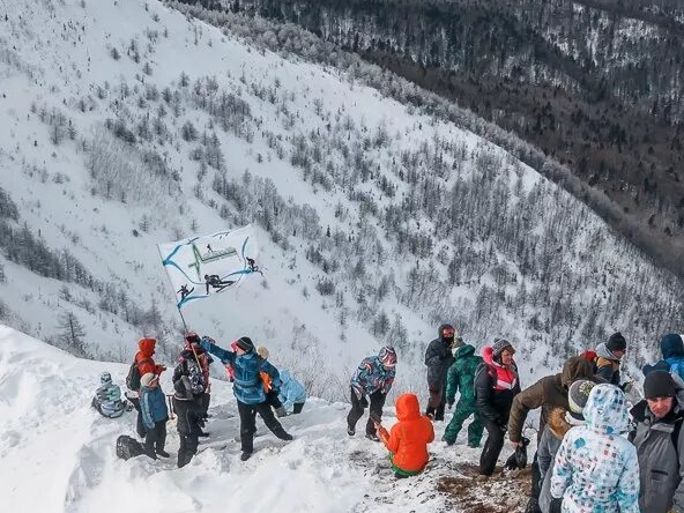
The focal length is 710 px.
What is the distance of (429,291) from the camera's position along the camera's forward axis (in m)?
42.6

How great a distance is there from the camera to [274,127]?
2034 inches

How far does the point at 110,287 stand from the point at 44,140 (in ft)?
45.7

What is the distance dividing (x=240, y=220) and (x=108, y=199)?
25.4 feet

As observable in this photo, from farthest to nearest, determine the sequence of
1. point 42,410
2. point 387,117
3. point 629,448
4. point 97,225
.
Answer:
point 387,117
point 97,225
point 42,410
point 629,448

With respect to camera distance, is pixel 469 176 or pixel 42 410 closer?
pixel 42 410

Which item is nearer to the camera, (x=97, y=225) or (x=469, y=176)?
(x=97, y=225)

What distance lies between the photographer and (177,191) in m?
42.3

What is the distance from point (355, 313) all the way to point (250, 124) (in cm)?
1905

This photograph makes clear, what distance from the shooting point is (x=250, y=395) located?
1029 cm

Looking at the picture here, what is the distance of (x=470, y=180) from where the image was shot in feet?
181

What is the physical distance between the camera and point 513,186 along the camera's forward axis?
56.8 metres

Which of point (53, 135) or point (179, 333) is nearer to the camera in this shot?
point (179, 333)

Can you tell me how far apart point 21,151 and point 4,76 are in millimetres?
8033

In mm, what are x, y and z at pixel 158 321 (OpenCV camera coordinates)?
(-8298, 2927, 31780)

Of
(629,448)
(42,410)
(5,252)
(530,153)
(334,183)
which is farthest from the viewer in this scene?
(530,153)

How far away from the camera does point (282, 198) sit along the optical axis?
148 ft

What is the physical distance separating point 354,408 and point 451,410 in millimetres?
2693

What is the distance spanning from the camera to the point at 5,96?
144ft

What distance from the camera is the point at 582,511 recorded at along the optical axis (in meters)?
5.57

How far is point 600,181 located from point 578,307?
37.1 m

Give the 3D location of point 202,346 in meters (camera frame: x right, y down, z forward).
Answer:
(-2.11, 1.34, 10.66)

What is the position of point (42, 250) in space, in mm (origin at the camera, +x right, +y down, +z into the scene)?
(-13988, -312, 32419)
